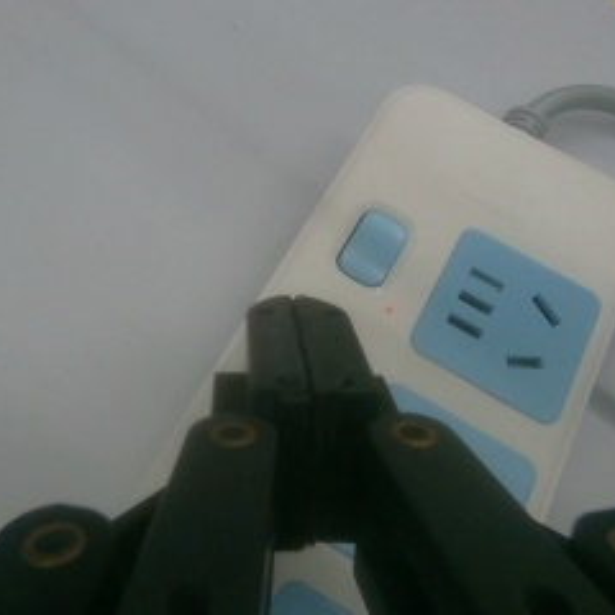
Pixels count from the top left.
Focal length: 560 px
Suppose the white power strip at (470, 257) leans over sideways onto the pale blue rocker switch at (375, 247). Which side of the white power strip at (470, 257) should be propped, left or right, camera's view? left
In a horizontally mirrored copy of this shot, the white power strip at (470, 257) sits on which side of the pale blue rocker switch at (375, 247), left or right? left
